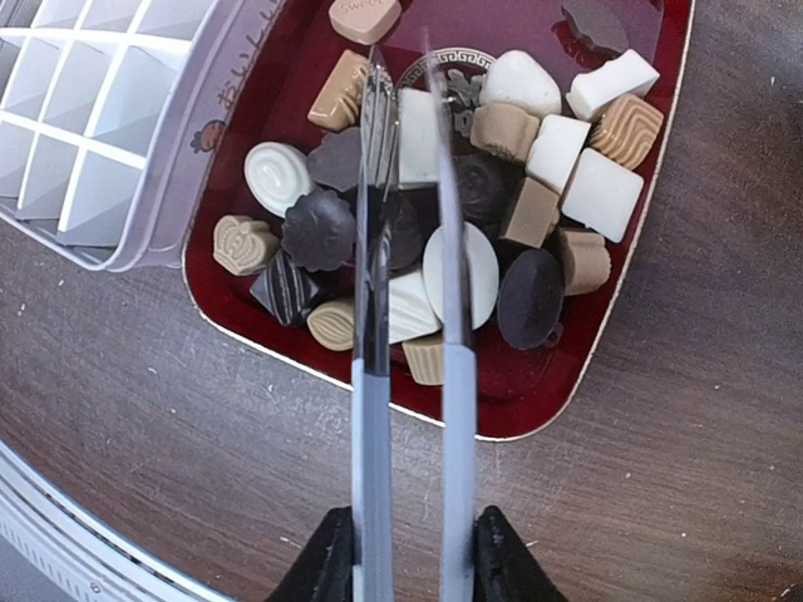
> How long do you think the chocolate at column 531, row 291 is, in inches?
1.4 inches, roughly.
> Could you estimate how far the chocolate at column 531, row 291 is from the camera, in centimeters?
It's 14.8 centimeters away.
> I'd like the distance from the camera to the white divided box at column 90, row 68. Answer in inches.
I'd say 5.6 inches.
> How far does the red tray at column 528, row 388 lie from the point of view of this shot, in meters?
Around 0.169 meters.
